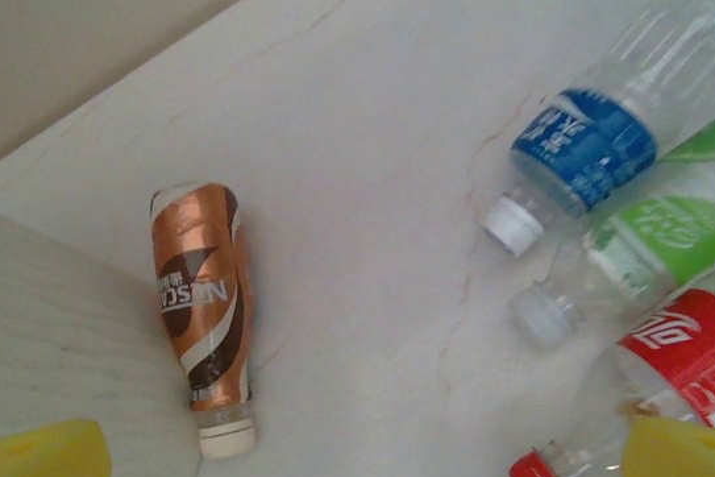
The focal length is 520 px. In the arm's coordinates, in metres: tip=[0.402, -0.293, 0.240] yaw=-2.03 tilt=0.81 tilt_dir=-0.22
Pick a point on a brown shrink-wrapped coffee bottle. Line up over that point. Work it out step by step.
Brown shrink-wrapped coffee bottle: pixel (202, 306)
Spot straight below the gripper: (459, 434)
Gap right in the picture ≈ -0.139 m
Gap up in the picture ≈ 0.073 m
Picture right, in the arm's axes = (cos(yaw), sin(yaw)) = (cos(-2.03), sin(-2.03)) = (-0.443, -0.896)
Picture up, in the arm's axes = (-sin(yaw), cos(yaw)) = (0.896, -0.443)
Move = gap right · picture right + gap up · picture up = -0.139 · (-0.443, -0.896) + 0.073 · (0.896, -0.443) = (0.127, 0.092) m
Target = tip + move = (0.402, -0.293) + (0.127, 0.092) = (0.529, -0.201) m
Distance to move = √(0.127² + 0.092²) = 0.157 m
Lined up before the move (within 0.02 m)? 0.157 ≥ 0.02, so no
